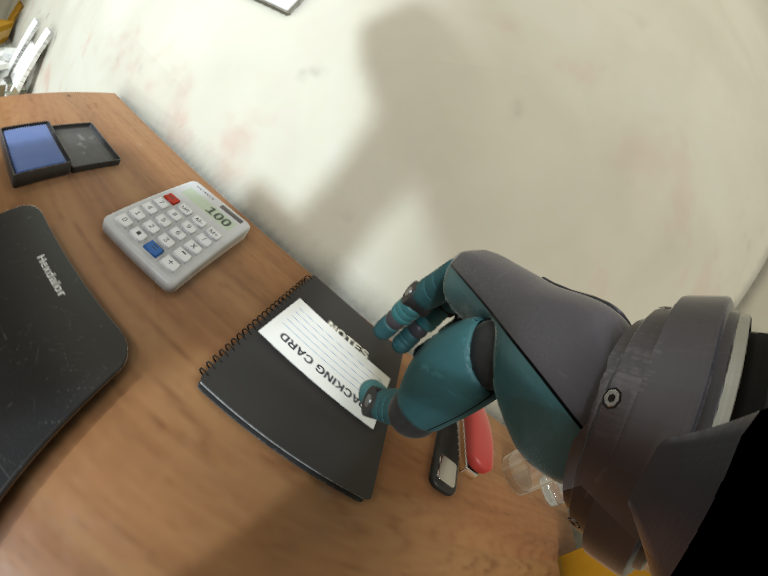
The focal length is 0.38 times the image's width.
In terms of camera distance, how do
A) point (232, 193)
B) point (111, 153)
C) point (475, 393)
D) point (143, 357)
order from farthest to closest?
point (232, 193) > point (111, 153) > point (143, 357) > point (475, 393)

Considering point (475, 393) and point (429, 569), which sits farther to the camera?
point (429, 569)

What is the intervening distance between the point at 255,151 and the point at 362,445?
358 millimetres

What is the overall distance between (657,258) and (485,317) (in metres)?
0.44

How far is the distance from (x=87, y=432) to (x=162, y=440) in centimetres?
4.8

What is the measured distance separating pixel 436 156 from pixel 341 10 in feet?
0.75

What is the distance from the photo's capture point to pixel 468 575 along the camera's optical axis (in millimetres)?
167

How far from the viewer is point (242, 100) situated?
298 millimetres

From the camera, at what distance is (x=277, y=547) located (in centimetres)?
11.7

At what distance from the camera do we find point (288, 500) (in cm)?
14.8

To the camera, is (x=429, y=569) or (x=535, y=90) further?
(x=535, y=90)

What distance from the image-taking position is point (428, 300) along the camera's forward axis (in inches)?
5.98

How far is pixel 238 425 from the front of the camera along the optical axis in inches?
6.52

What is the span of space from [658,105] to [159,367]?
0.62 metres

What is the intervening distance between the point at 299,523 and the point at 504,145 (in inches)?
15.71

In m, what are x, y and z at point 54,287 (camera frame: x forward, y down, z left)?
(0.097, 0.000, 0.206)

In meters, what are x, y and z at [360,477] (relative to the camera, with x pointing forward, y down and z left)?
(0.187, 0.142, 0.018)

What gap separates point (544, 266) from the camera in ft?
1.11

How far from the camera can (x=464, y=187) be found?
316 mm

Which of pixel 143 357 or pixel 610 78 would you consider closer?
pixel 143 357

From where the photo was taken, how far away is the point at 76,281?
11.4cm

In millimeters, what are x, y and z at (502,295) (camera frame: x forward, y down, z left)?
(82, 2, -35)

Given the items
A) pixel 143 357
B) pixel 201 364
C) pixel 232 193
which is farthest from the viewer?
pixel 232 193
